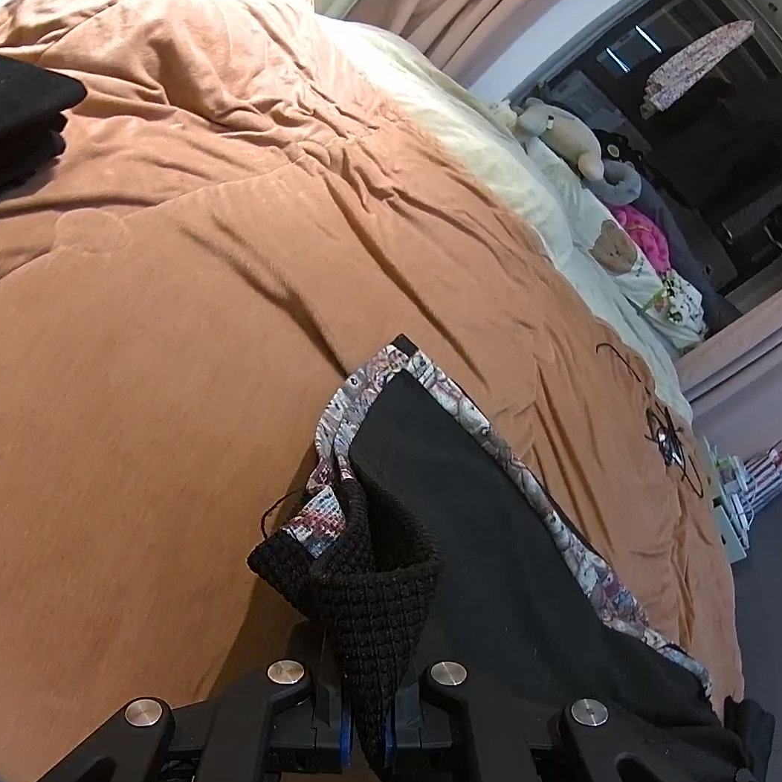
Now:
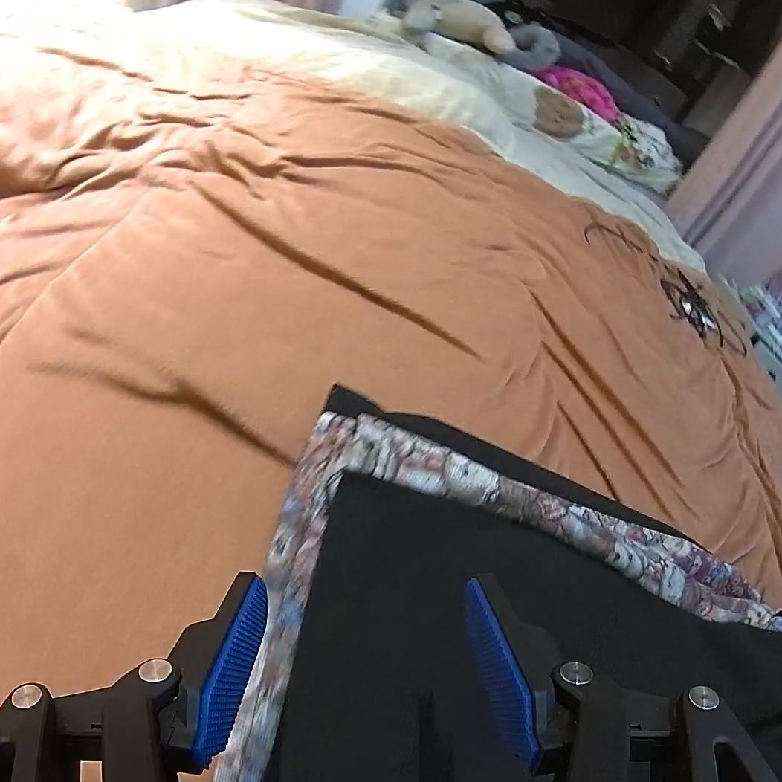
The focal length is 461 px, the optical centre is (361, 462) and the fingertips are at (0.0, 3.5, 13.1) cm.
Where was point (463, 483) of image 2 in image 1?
[468, 413]
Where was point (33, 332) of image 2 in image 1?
[186, 210]
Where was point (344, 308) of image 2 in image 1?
[405, 312]
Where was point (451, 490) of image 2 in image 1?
[460, 414]
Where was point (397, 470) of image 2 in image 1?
[432, 385]
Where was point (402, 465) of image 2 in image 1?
[436, 385]
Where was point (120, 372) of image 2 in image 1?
[249, 266]
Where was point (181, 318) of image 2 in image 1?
[293, 260]
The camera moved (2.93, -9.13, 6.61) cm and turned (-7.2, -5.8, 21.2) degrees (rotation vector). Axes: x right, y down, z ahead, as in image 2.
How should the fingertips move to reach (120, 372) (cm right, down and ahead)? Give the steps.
In image 1: (249, 266)
Lens distortion: noticeable, but triangulation still works here
Without the rotation = (249, 266) rotated by (7.2, 5.8, -21.2) degrees = (216, 250)
Shift in y = 250 − 372 = -122 px
Pixels from centre = 250 − 462 = -212 px
Depth = (focal length × move down − pixels from centre × move ahead) ÷ shift = (461 × (-9.13) − (-212) × 6.61) ÷ (-122) = (-4208.93 − (-1401.32)) ÷ (-122) = -2807.61 ÷ (-122) = 23.0 cm
Right of the camera ≈ -13.6 cm
Down from the camera ≈ -5.1 cm
From the fingertips = (right, down, depth) − fingertips = (-13.6, -5.1, 23.0) − (0.0, 3.5, 13.1) = (-13.6, -8.6, 9.9) cm
Would the fingertips close on that exact spot? no
